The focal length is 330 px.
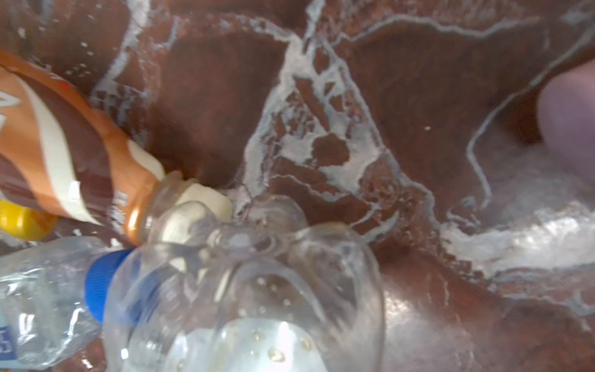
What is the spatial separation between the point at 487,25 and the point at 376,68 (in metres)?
0.032

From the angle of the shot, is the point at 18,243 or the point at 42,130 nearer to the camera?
the point at 42,130

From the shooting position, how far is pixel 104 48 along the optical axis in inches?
6.00

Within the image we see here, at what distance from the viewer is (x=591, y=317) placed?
12.0 cm

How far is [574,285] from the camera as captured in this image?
12.0 centimetres

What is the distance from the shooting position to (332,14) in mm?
125

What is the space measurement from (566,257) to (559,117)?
0.163 feet

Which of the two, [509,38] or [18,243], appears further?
[18,243]

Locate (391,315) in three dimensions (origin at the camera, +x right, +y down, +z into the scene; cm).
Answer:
(3.6, 5.0, 13.6)

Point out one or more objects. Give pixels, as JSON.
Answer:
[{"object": "clear bottle", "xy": [241, 329]}]

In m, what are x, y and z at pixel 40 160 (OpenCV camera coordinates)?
(-0.099, -0.010, 0.113)

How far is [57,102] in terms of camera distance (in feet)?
0.399

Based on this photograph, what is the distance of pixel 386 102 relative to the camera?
0.410 ft

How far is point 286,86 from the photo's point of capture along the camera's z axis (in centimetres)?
13.3

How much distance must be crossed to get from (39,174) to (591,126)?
0.166 metres

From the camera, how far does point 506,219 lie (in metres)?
0.122

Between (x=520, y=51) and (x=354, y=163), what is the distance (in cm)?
5.5

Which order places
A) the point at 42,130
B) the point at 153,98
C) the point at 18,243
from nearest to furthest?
the point at 42,130 → the point at 153,98 → the point at 18,243
